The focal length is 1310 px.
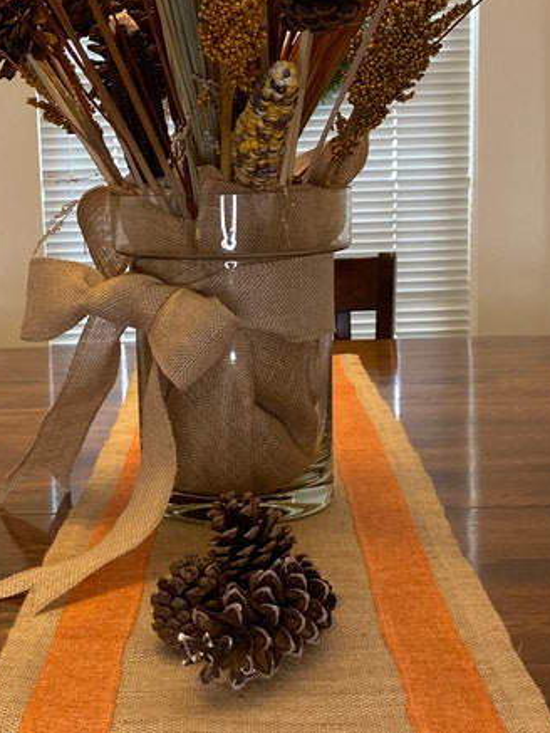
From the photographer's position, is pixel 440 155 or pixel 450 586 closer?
pixel 450 586

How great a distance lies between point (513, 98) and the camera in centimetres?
301

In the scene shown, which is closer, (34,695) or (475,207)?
(34,695)

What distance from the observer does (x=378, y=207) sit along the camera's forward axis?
3.11 meters

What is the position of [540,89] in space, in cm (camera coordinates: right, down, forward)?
(60, -63, 301)

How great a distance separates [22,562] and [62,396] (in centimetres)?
13

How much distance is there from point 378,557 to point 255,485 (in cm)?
11

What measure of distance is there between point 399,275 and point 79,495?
217 centimetres

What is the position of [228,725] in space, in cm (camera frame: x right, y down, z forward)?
(-2, 16, 60)

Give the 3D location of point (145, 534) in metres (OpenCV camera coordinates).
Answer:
(-0.08, 0.10, 0.78)

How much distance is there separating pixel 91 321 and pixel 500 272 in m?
2.25

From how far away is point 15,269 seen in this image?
3.03m

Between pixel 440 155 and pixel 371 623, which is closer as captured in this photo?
pixel 371 623

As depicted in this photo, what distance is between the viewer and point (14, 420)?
4.38ft

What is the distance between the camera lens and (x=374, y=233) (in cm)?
313

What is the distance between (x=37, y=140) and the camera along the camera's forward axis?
9.92 feet

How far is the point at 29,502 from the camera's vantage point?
1.01 metres

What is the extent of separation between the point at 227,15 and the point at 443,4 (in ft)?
0.57

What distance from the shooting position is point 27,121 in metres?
2.99

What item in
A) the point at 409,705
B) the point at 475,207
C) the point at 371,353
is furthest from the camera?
the point at 475,207

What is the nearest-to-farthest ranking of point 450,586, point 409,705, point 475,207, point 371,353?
point 409,705
point 450,586
point 371,353
point 475,207

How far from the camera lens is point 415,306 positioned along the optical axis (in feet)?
10.3

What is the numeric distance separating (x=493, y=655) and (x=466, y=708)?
0.07 m
